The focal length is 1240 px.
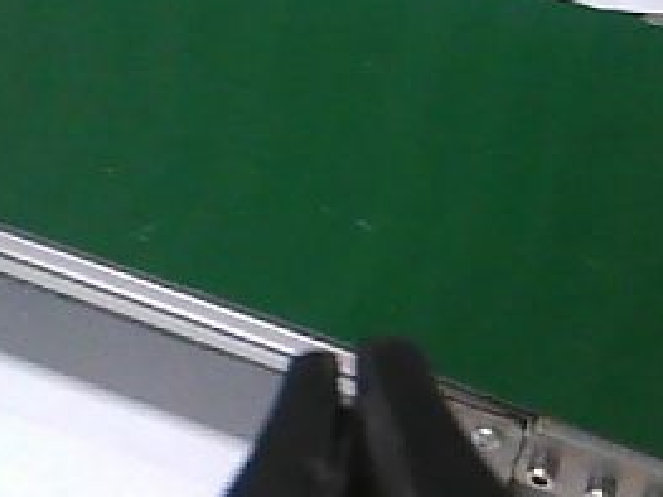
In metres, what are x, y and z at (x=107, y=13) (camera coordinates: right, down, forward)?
(-0.070, -0.073, 0.381)

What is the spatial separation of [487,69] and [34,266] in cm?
14.7

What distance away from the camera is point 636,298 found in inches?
13.15

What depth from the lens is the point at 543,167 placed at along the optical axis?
35.8 cm

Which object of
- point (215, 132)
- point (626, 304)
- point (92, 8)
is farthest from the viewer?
point (92, 8)

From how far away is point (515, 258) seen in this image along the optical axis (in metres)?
0.339

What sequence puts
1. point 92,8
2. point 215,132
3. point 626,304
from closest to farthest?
point 626,304 < point 215,132 < point 92,8

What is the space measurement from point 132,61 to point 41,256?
7.0 cm

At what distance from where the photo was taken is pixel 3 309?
15.87 inches

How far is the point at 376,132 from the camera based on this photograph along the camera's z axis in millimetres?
361

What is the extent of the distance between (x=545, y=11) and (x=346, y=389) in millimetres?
189

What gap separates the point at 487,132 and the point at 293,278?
77 mm

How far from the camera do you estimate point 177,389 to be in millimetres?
391

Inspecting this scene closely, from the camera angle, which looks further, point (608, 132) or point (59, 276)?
point (608, 132)

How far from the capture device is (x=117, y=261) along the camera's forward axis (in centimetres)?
33.1

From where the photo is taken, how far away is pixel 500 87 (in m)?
0.374

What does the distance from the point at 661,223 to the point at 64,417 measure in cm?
18.5

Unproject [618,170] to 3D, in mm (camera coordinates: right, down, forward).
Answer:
(83, -23, 359)

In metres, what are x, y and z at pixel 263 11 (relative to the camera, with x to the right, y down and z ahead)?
(-0.022, -0.074, 0.386)

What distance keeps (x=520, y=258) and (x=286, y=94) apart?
0.281ft

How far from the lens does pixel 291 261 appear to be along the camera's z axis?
33.4 centimetres

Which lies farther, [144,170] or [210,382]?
[210,382]

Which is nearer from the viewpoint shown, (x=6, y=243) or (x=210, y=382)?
(x=6, y=243)
